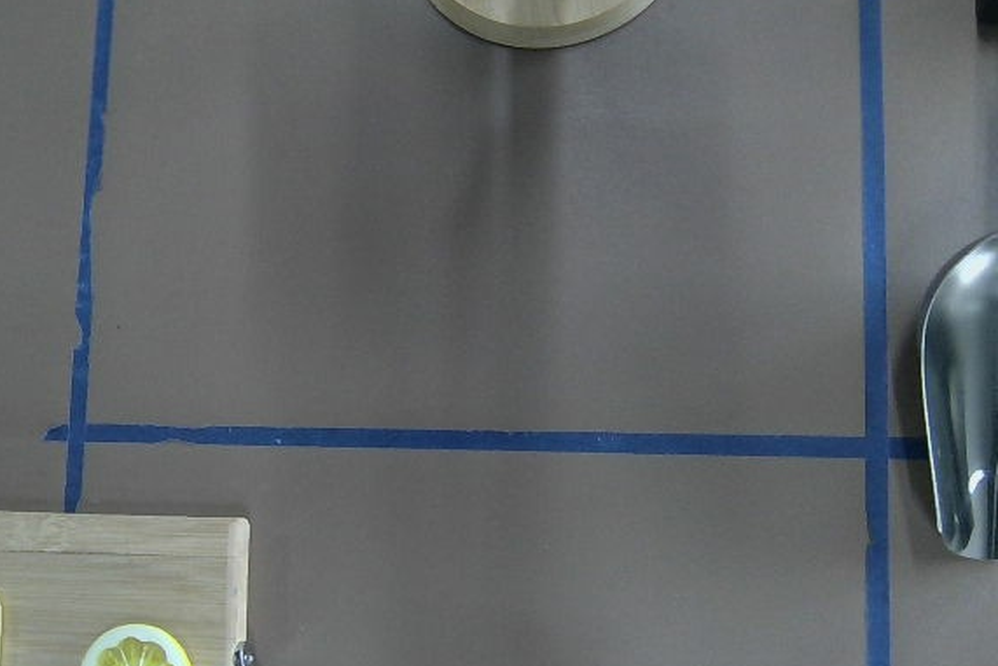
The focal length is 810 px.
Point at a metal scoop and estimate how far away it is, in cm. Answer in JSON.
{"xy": [960, 310], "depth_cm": 34.5}
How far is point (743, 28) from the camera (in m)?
0.400
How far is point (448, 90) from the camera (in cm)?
41.9
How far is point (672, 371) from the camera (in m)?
0.392
